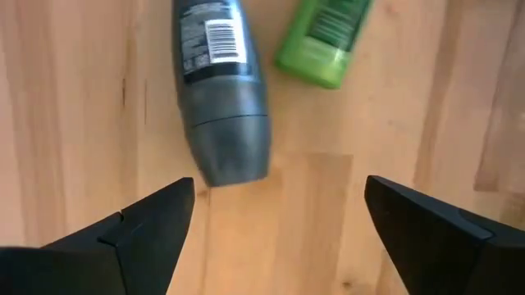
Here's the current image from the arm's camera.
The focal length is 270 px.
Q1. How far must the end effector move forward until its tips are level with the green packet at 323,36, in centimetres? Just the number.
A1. 4.7

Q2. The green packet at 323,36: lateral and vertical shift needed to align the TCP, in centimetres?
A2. right 2.0 and up 6.1

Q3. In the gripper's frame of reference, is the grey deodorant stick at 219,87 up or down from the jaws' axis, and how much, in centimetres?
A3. up 3.9

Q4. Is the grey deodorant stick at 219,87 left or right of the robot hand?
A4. left

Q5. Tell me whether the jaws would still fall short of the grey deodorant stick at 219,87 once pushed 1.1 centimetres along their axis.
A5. Yes

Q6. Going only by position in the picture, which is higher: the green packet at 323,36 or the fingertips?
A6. The green packet at 323,36

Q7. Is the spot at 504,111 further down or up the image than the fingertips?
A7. Up

